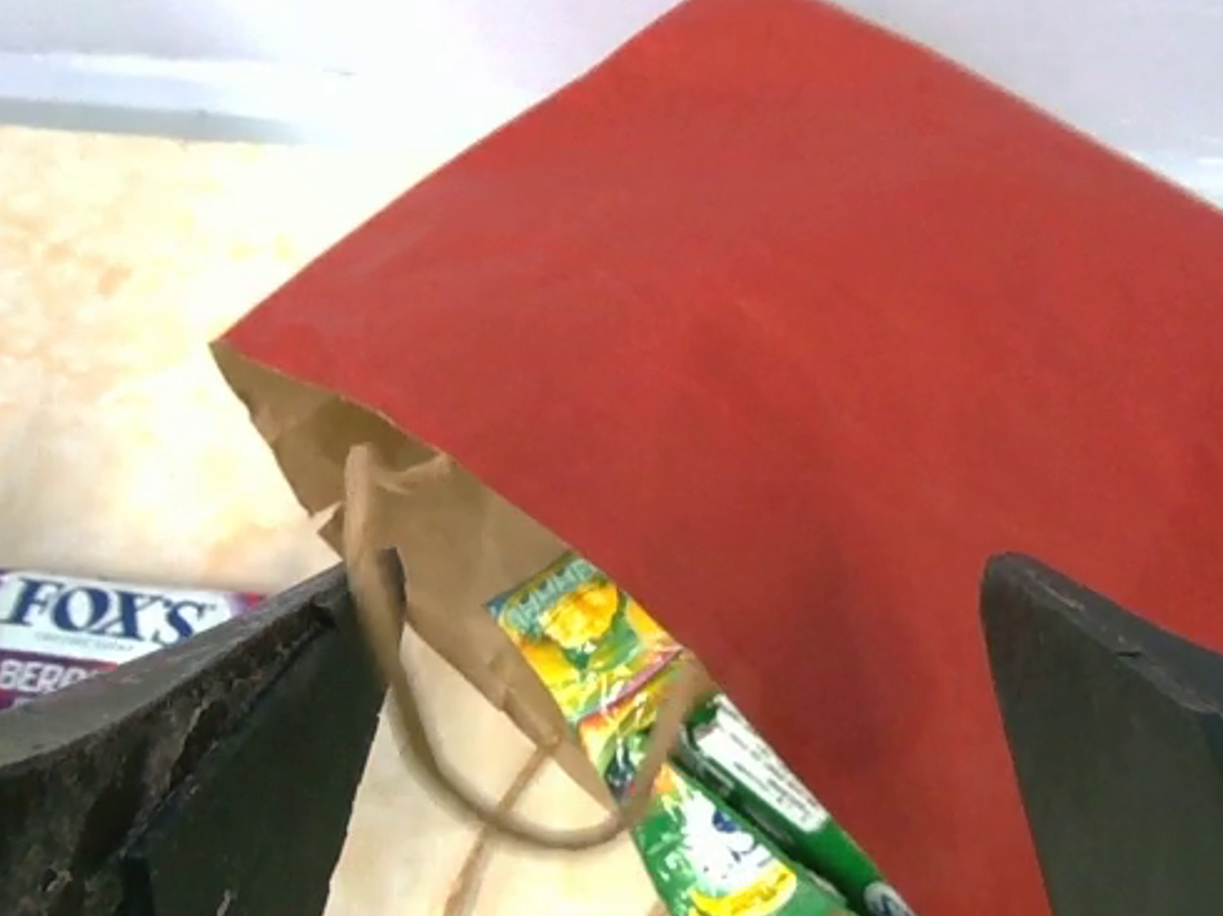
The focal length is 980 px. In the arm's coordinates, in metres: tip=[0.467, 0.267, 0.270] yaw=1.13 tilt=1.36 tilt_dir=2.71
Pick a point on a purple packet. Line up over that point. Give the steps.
Purple packet: pixel (31, 632)
Spot straight below the gripper: (721, 775)
Error right in the image ≈ -0.266 m
Error up in the image ≈ 0.057 m
Image right, in the arm's axes = (cos(yaw), sin(yaw)) = (cos(1.13), sin(1.13)) = (0.427, 0.904)
Image up, in the arm's axes = (-sin(yaw), cos(yaw)) = (-0.904, 0.427)
Move = error right × image right + error up × image up = -0.266 × (0.427, 0.904) + 0.057 × (-0.904, 0.427) = (-0.165, -0.216) m
Goal = tip + move = (0.467, 0.267) + (-0.165, -0.216) = (0.302, 0.051) m
Length of the move = √((-0.165)² + (-0.216)²) = 0.272 m
Already lined up (within 0.02 m)? 0.272 ≥ 0.02, so no
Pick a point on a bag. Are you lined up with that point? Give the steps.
Bag: pixel (784, 325)
Spot straight below the gripper: (721, 775)
Error right in the image ≈ 0.020 m
Error up in the image ≈ 0.099 m
Image right, in the arm's axes = (cos(yaw), sin(yaw)) = (cos(1.13), sin(1.13)) = (0.427, 0.904)
Image up, in the arm's axes = (-sin(yaw), cos(yaw)) = (-0.904, 0.427)
Move = error right × image right + error up × image up = 0.020 × (0.427, 0.904) + 0.099 × (-0.904, 0.427) = (-0.081, 0.060) m
Goal = tip + move = (0.467, 0.267) + (-0.081, 0.060) = (0.386, 0.327) m
Length of the move = √((-0.081)² + 0.060²) = 0.101 m
Lined up (within 0.02 m)? 0.101 ≥ 0.02, so no
